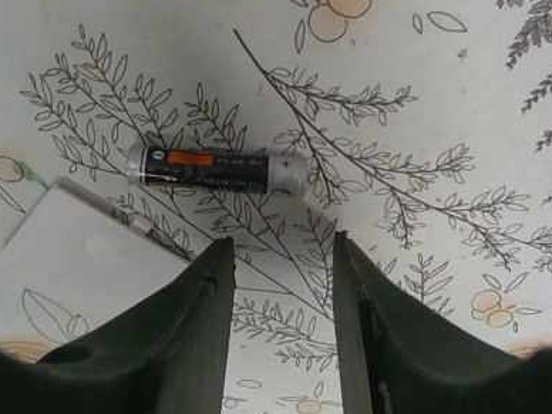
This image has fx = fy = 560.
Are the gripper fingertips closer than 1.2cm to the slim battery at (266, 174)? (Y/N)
N.
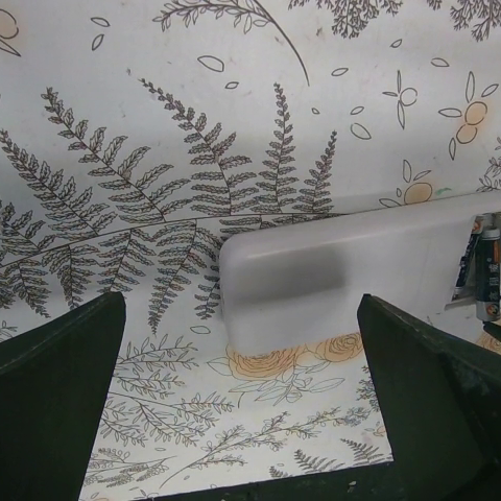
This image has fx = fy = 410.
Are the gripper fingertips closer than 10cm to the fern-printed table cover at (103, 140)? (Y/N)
Y.
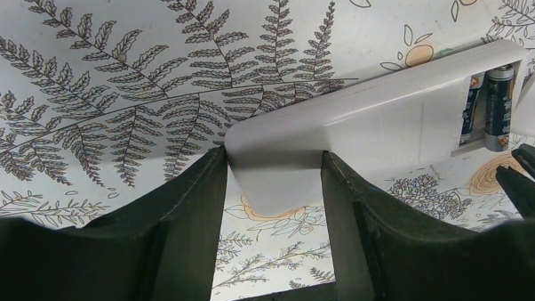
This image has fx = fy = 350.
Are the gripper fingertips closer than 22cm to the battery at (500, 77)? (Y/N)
Y.
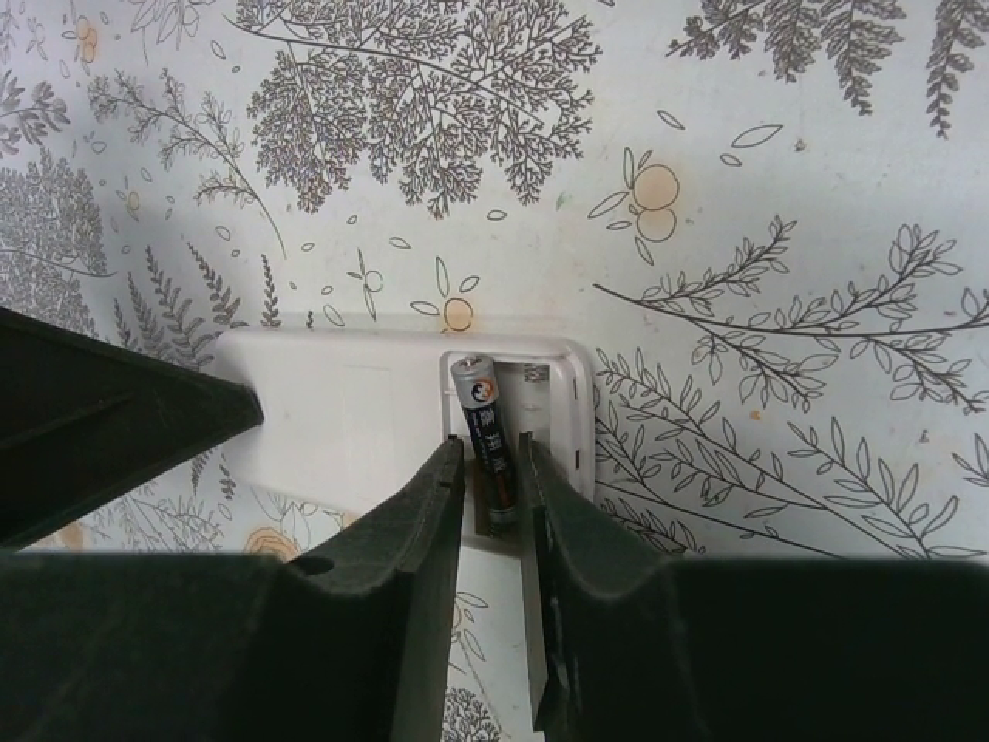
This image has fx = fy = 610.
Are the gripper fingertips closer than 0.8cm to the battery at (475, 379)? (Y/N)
N.
